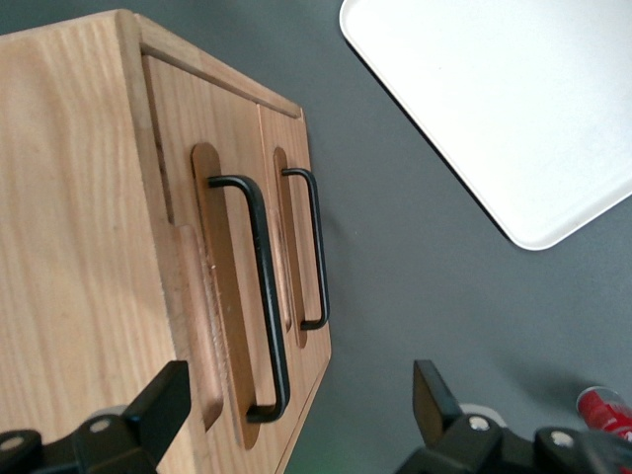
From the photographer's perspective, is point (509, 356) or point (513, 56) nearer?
point (513, 56)

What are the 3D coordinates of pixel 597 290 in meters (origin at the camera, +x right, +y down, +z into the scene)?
(0.335, 0.065, 0.455)

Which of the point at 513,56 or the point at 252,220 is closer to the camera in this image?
the point at 252,220

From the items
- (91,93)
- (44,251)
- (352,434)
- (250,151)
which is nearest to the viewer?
(91,93)

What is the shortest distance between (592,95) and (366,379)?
0.451 metres

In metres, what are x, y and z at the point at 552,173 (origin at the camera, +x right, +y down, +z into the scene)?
(0.271, -0.075, 0.441)

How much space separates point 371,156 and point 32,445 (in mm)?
444

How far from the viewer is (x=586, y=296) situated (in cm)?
46.0

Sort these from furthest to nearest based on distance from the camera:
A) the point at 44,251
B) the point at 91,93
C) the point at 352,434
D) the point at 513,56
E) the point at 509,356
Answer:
the point at 352,434, the point at 509,356, the point at 513,56, the point at 44,251, the point at 91,93

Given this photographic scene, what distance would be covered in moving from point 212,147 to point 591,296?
1.541 feet

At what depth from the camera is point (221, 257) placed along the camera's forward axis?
0.812ft

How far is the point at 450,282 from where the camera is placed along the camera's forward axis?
494 mm

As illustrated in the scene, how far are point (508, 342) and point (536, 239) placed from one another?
0.456ft

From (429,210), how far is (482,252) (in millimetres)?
85

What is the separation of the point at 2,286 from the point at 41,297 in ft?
0.095

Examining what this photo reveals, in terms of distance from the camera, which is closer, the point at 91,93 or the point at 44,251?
the point at 91,93

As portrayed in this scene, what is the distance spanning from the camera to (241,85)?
30.9 cm

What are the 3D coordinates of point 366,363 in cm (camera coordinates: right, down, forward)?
(6.6, 18.1, 54.3)

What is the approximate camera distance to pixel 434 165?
47.1 cm

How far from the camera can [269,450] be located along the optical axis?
29.5 cm

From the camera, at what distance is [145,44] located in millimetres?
195

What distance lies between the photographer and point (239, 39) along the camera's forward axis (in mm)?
494

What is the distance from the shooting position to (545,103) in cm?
42.9
